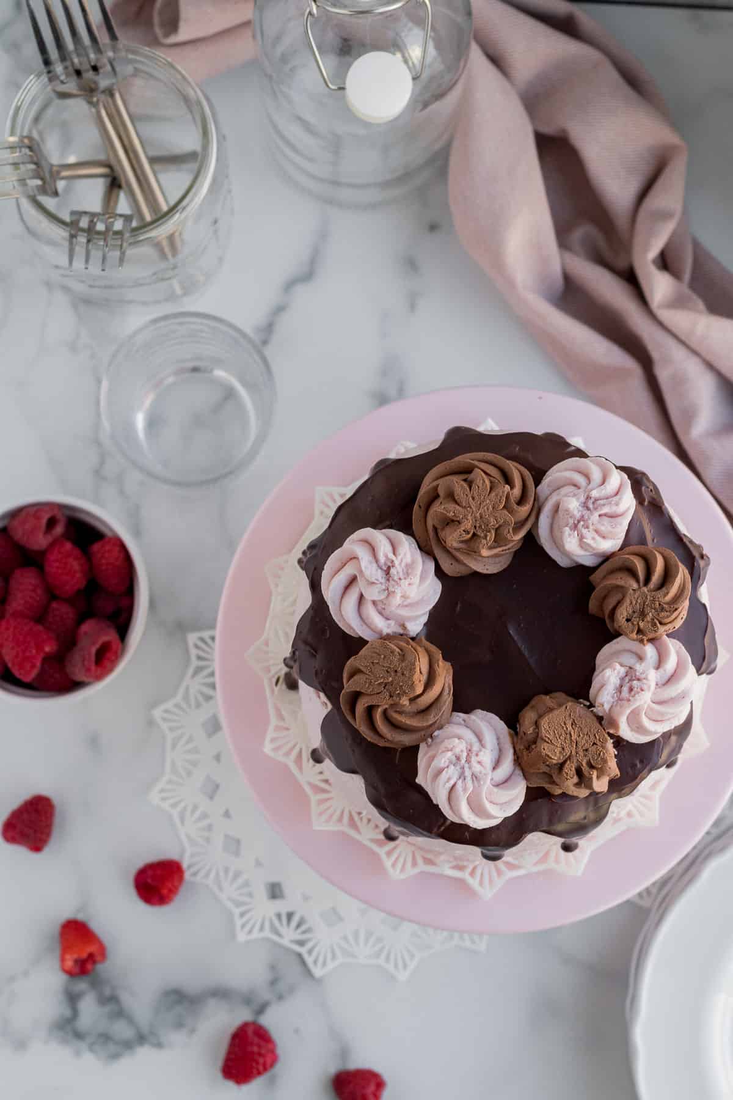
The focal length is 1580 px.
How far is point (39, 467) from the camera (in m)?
0.81
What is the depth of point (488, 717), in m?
0.62
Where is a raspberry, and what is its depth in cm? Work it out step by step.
Location: (248, 1054)
Opposite edges: (234, 1083), (264, 1028)
Span in the image = √((264 − 234)² + (1083 − 1028)²) = 63 px
Real span ≈ 3.1 cm
Distance = focal length × real span / span in the image = 1580 × 3.1 / 63 = 77.7 cm
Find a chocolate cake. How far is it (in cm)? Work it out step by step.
Location: (503, 639)
Opposite edges: (388, 821), (612, 464)
Span in the image = √((612 − 388)² + (821 − 464)²) = 421 px
Real span ≈ 16.5 cm
Distance = focal length × real span / span in the image = 1580 × 16.5 / 421 = 61.9 cm
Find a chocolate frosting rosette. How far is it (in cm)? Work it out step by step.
Location: (474, 513)
Opposite edges: (434, 555), (520, 465)
Span in the image = √((520 − 434)² + (555 − 465)²) = 124 px
Real span ≈ 4.8 cm
Distance = focal length × real span / span in the image = 1580 × 4.8 / 124 = 61.2 cm
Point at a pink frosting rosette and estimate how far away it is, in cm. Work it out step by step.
Location: (380, 584)
Opposite edges: (323, 572), (438, 597)
Span in the image = √((438 − 323)² + (597 − 572)²) = 118 px
Real span ≈ 4.6 cm
Distance = focal length × real span / span in the image = 1580 × 4.6 / 118 = 61.6 cm
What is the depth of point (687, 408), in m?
0.76
